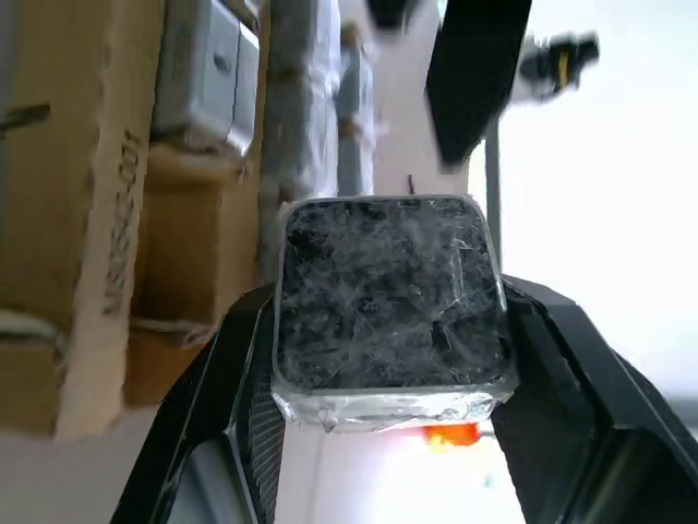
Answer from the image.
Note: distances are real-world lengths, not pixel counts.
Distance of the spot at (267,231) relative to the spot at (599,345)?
0.105 metres

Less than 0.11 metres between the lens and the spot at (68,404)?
yes

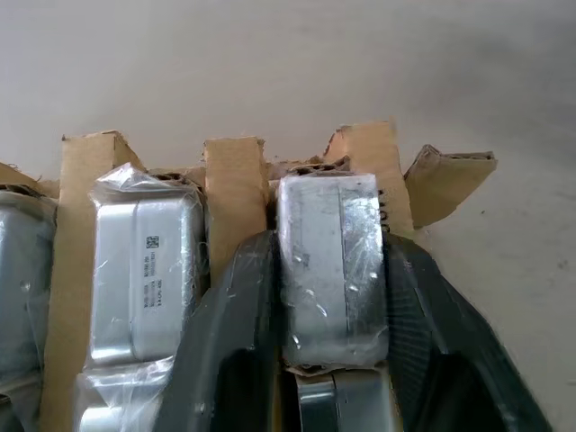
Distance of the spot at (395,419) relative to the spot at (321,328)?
0.029 metres

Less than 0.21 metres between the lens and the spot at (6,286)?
yes

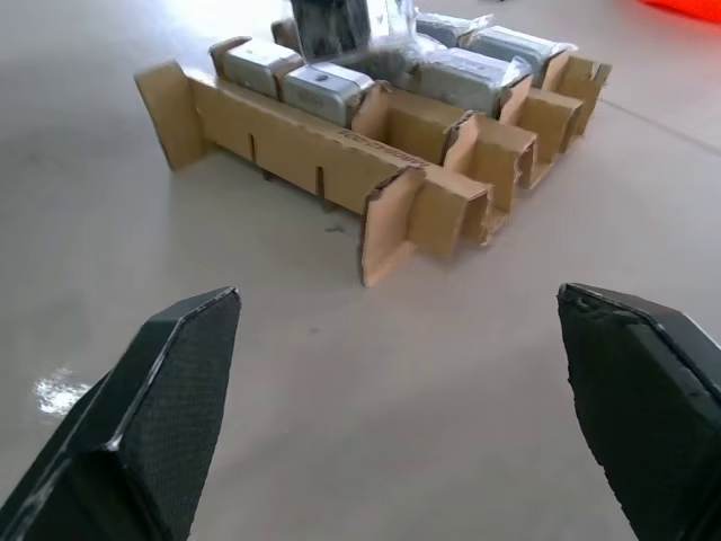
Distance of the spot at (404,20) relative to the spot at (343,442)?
0.199 metres

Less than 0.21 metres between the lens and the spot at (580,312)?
yes

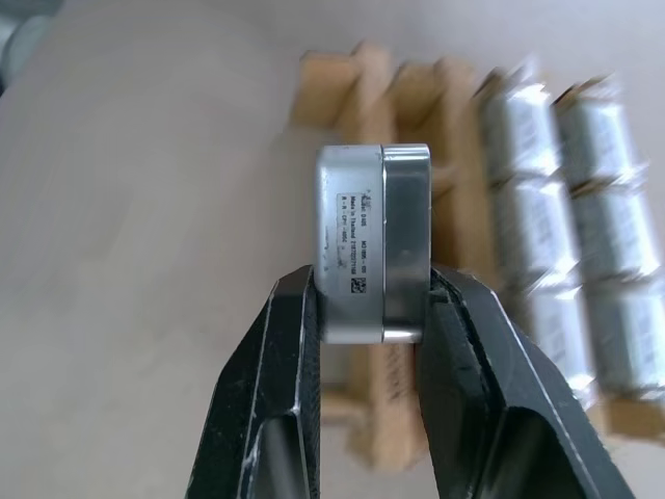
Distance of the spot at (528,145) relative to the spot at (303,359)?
0.162 metres

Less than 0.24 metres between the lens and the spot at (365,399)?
yes

